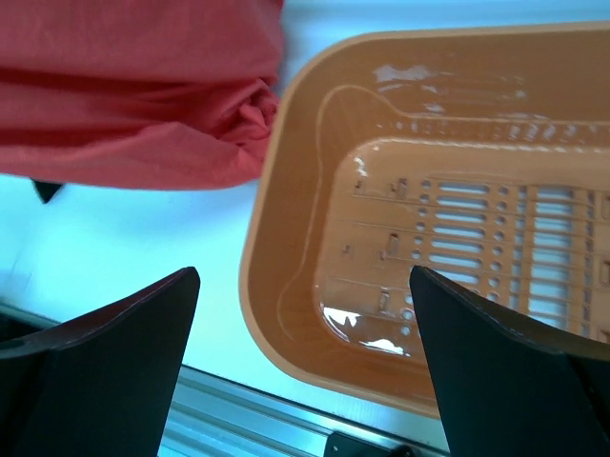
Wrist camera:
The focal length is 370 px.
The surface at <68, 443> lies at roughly 7.4 centimeters from the camera.
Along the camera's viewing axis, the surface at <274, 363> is 25.1 centimeters out.
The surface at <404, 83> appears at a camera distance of 33.9 centimeters.
